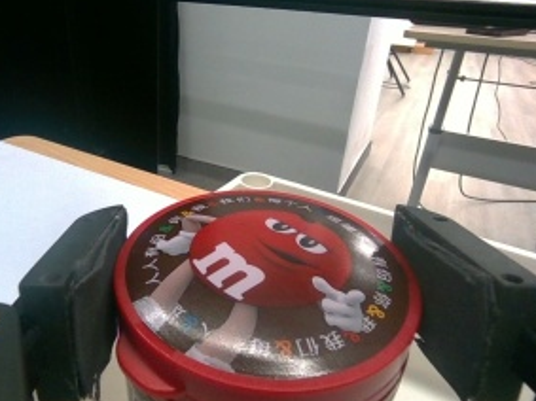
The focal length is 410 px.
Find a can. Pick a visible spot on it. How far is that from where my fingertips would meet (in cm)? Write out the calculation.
Where the fingertips would meet: at (254, 241), depth ≈ 11.2 cm
Can: at (266, 288), depth ≈ 7.0 cm
Ahead = object depth - fingertip depth = 7.0 - 11.2 = -4.2 cm
Right of the fingertips ≈ -0.1 cm
Down from the fingertips ≈ 0.5 cm
Distance = √(ahead² + right² + down²) = √((-4.2)² + (-0.1)² + 0.5²) = 4.2 cm
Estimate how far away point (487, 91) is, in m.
3.235
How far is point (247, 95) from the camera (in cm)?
166.7
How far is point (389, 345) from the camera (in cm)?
6.4
